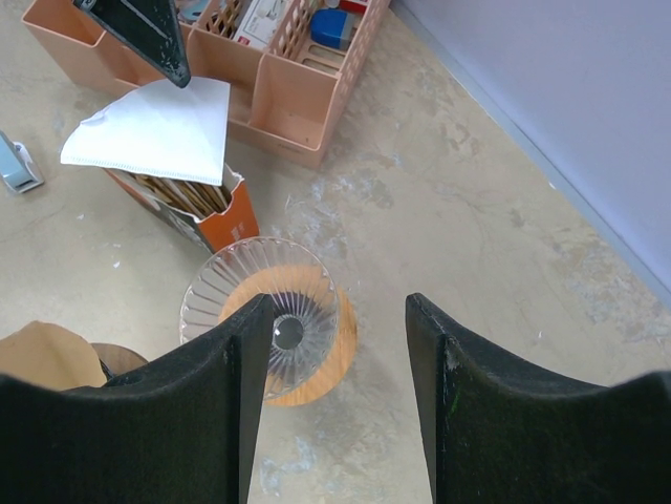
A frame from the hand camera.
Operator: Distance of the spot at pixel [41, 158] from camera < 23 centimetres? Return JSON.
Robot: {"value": false}
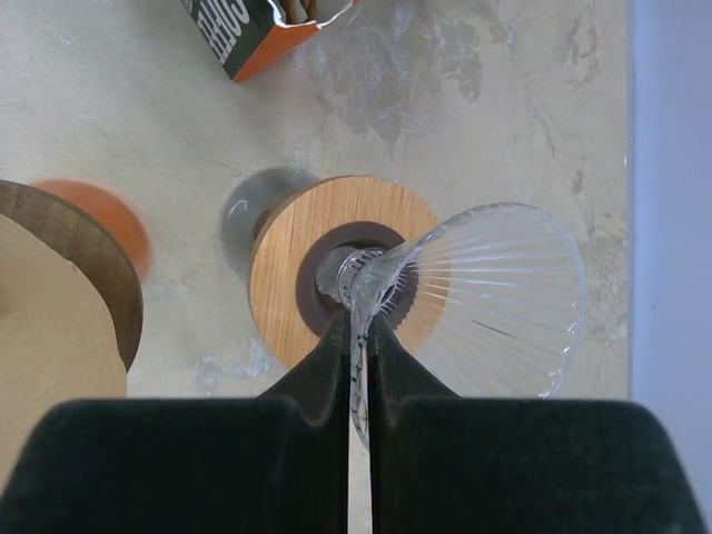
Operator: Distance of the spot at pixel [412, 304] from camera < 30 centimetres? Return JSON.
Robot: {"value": true}
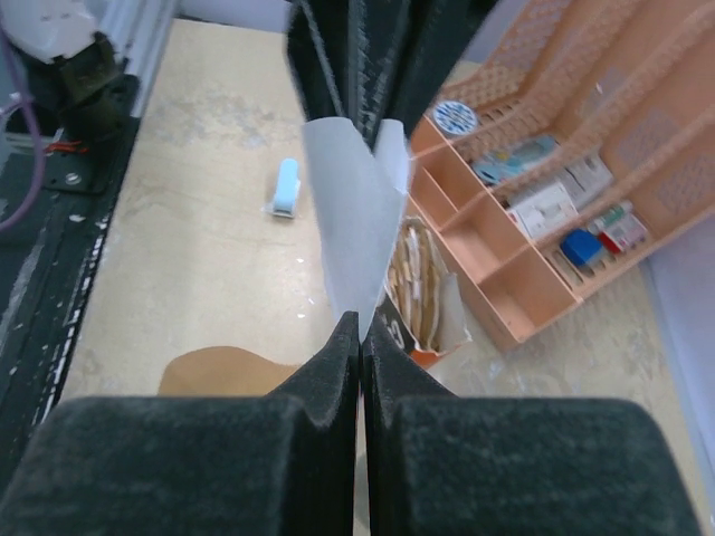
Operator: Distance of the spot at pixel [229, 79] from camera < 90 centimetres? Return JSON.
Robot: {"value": true}
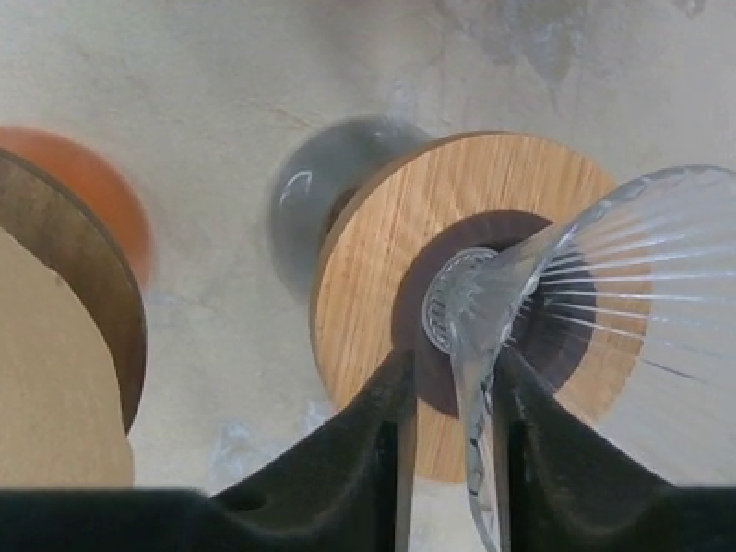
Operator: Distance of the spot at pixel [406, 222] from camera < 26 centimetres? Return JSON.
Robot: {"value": true}
